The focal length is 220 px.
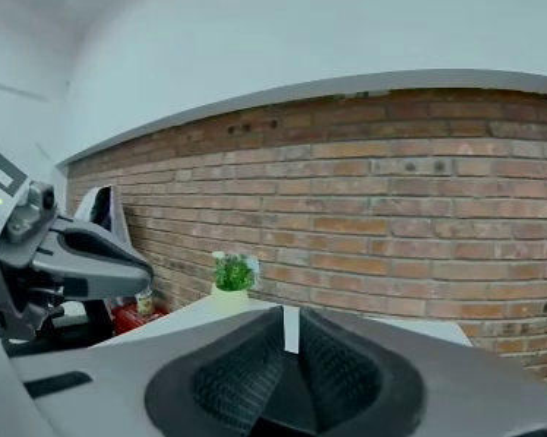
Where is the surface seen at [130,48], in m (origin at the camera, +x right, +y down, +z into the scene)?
(-1.024, -1.151, 1.145)

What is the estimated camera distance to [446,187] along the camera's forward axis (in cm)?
54.3

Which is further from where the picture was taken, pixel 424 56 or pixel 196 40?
pixel 196 40

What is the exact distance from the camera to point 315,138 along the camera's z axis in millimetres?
725

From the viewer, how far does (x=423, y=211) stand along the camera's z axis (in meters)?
0.58

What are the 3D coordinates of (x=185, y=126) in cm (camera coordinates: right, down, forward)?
(-45.8, -46.2, 103.5)

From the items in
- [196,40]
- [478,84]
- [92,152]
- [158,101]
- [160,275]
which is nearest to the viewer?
[478,84]

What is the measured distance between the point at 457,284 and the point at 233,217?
0.82 metres

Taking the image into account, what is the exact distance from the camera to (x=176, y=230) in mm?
1067

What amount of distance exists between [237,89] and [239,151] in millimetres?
247

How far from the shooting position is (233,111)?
88.6 centimetres

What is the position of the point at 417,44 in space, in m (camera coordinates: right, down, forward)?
(0.404, -0.483, 0.437)

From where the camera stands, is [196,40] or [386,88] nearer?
[386,88]

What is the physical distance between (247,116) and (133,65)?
995 millimetres

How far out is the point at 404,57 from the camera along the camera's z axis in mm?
459

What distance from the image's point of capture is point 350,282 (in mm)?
683

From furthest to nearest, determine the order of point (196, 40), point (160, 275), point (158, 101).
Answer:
point (160, 275), point (158, 101), point (196, 40)

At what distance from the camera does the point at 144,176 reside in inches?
47.81

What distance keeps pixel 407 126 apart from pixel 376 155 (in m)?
0.14

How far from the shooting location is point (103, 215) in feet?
3.45

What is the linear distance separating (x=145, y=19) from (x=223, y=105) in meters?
1.24

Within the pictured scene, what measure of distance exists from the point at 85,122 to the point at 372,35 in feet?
7.19
